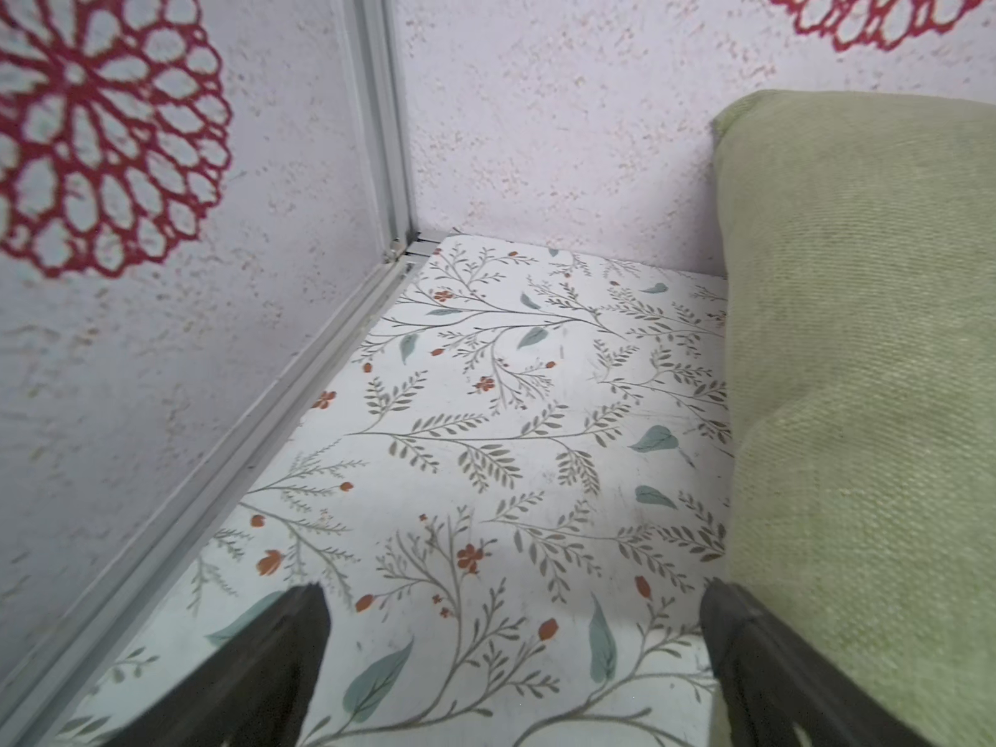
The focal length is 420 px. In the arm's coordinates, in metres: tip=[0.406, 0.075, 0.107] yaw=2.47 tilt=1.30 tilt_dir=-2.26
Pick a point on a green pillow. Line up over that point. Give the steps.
Green pillow: pixel (926, 387)
Going straight down, the gripper lands at: (516, 711)
Offset right in the image ≈ 0.122 m
Offset up in the image ≈ 0.054 m
Image right, in the arm's axes = (cos(yaw), sin(yaw)) = (cos(2.47), sin(2.47)) = (-0.783, 0.622)
Image up, in the arm's axes = (-sin(yaw), cos(yaw)) = (-0.622, -0.783)
Move = offset right · image right + offset up · image up = 0.122 · (-0.783, 0.622) + 0.054 · (-0.622, -0.783) = (-0.129, 0.034) m
New position = tip + move = (0.406, 0.075) + (-0.129, 0.034) = (0.277, 0.109) m
Distance to move = √((-0.129)² + 0.034²) = 0.133 m
Already lined up (within 0.02 m)? 0.133 ≥ 0.02, so no
